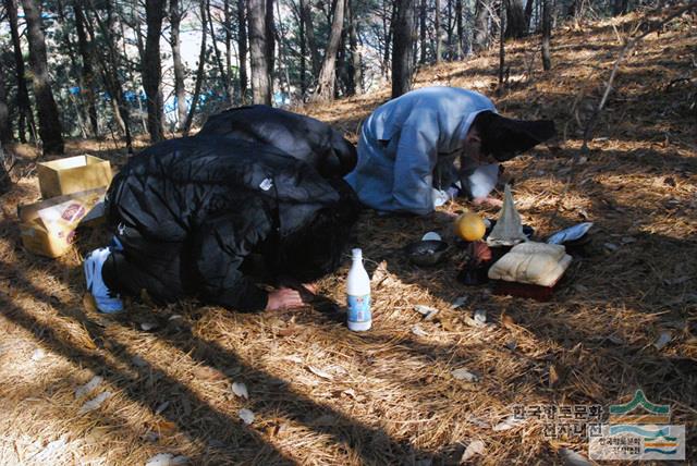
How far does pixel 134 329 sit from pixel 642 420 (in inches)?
98.8

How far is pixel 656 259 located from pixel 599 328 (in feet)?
2.40

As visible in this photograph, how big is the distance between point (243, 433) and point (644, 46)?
725cm

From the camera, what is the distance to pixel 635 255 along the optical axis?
9.62 feet

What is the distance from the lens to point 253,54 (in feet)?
24.0

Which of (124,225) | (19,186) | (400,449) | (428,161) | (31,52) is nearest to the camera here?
(400,449)

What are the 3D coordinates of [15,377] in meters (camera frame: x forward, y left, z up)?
(2.61, 1.68, -0.73)

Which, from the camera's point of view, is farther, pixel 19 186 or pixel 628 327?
pixel 19 186

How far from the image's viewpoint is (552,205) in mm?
3736

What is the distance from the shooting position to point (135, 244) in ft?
9.50

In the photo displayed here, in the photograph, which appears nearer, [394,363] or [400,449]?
[400,449]

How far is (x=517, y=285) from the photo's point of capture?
110 inches

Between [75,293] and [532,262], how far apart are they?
2838 mm

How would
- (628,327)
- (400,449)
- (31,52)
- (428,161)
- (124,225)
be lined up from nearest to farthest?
1. (400,449)
2. (628,327)
3. (124,225)
4. (428,161)
5. (31,52)

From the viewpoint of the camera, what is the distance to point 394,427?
206cm

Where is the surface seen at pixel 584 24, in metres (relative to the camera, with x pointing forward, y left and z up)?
(9.08, -4.14, 3.66)

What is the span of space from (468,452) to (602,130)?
12.9 ft

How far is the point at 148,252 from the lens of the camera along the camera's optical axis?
2.89 metres

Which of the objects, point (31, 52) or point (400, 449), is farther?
point (31, 52)

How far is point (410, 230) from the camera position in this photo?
3764 mm

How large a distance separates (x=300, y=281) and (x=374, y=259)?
1.74ft

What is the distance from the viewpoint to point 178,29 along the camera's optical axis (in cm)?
1650

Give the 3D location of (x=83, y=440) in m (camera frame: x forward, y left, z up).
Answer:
(2.14, 1.10, -0.86)
